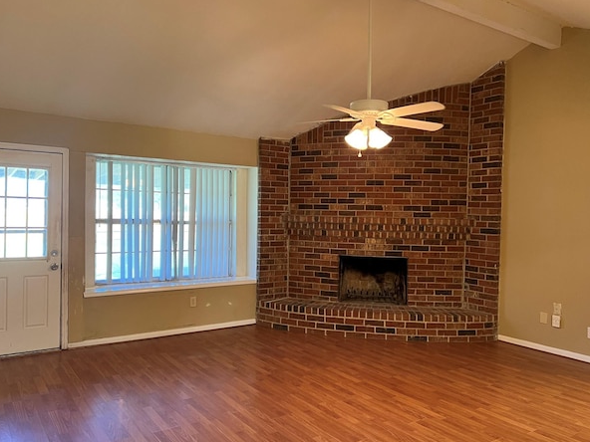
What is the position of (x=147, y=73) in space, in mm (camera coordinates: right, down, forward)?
(-1222, -1231, 3696)

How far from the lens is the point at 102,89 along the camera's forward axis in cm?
380

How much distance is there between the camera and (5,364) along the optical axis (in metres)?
3.74

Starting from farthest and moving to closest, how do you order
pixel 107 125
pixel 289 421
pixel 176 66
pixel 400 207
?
1. pixel 400 207
2. pixel 107 125
3. pixel 176 66
4. pixel 289 421

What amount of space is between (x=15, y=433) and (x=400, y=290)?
13.5 ft

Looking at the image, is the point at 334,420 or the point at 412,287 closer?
the point at 334,420

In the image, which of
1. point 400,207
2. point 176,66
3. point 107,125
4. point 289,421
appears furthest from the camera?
point 400,207

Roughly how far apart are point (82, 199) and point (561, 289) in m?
4.70

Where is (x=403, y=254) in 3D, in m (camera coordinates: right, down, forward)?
(1.25, 0.39, 5.19)

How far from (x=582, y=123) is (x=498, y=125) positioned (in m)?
0.85

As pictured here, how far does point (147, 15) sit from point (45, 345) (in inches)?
121

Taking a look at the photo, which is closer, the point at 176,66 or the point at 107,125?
the point at 176,66

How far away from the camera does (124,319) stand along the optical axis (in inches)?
178

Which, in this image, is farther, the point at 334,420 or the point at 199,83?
the point at 199,83

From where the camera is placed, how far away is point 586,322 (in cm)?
419

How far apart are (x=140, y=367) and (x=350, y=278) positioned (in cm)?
277

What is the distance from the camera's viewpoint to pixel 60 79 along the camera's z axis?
11.7ft

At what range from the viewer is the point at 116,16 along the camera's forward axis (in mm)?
3008

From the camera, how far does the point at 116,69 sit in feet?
11.7

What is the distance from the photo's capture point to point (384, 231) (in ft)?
17.0

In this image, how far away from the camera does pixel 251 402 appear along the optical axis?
3.12 metres

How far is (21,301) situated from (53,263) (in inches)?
16.3

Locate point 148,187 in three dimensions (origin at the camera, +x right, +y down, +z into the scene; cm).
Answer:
(-159, -36, 484)
